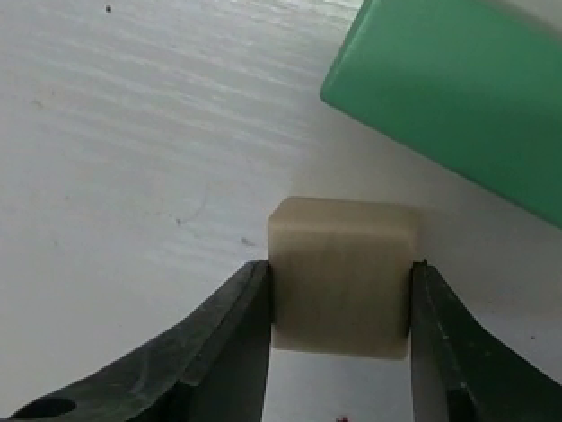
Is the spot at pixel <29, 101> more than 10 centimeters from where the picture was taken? yes
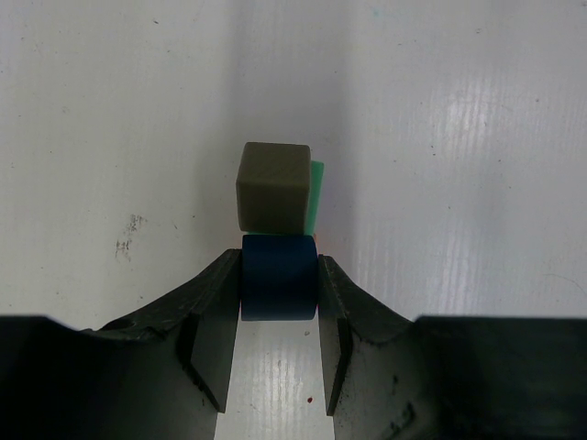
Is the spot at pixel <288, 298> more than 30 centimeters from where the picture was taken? no
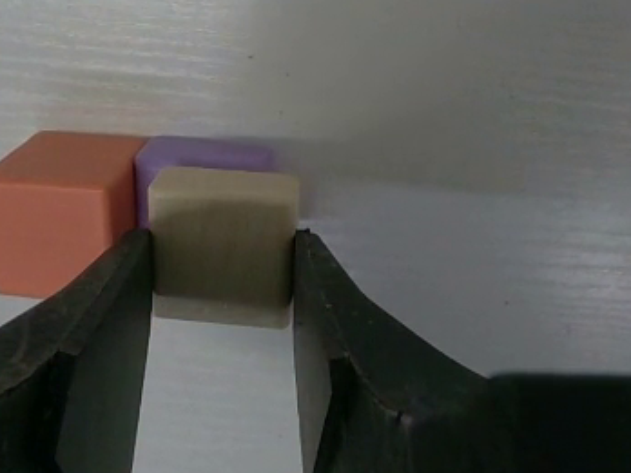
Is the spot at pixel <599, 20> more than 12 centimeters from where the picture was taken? yes
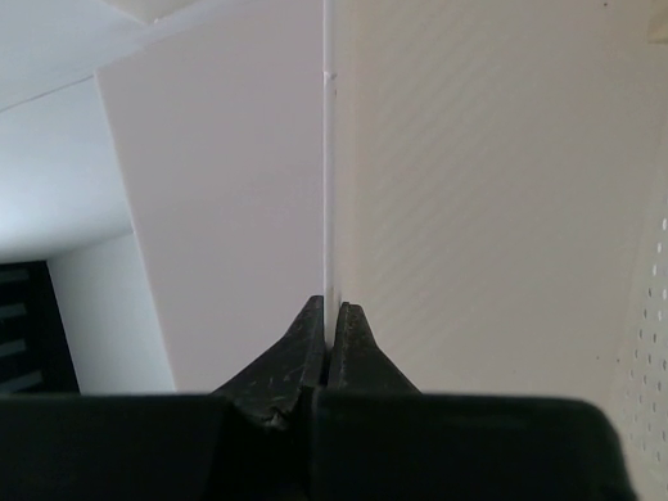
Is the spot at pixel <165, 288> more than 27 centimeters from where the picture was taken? yes
